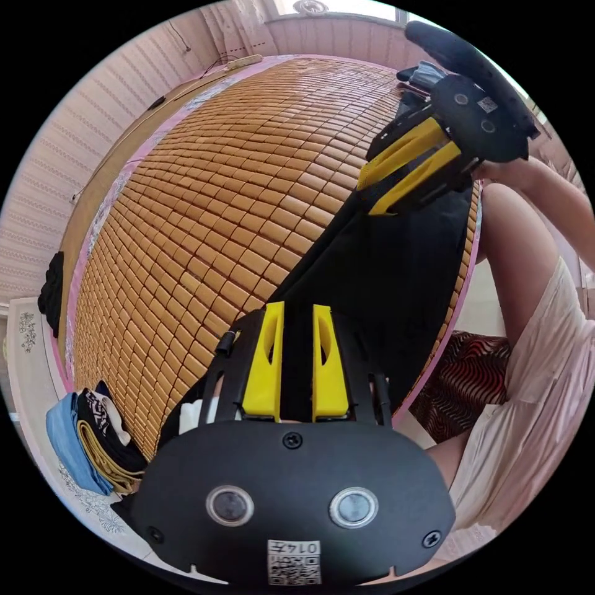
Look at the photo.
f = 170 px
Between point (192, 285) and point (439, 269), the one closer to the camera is point (439, 269).
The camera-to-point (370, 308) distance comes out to 19.7 cm.
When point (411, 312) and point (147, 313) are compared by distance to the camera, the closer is point (411, 312).
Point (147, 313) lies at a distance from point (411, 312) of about 41.3 cm.
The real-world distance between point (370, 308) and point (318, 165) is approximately 23.6 cm.
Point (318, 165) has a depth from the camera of 22.7 cm.
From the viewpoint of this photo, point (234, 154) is 25.3 cm away.
